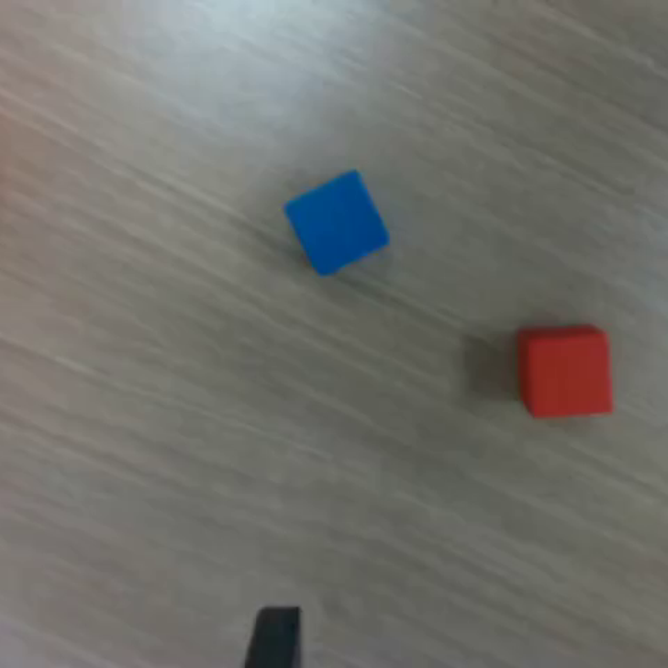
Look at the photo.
Is the red cube located at (564,361)'s pixel x-coordinate greater than half the image width?
(A) no
(B) yes
B
Would choosing the blue cube located at (334,219) be an error if the request was for whichever of the blue cube located at (334,219) and the red cube located at (564,361) is further right in the image?
(A) yes
(B) no
A
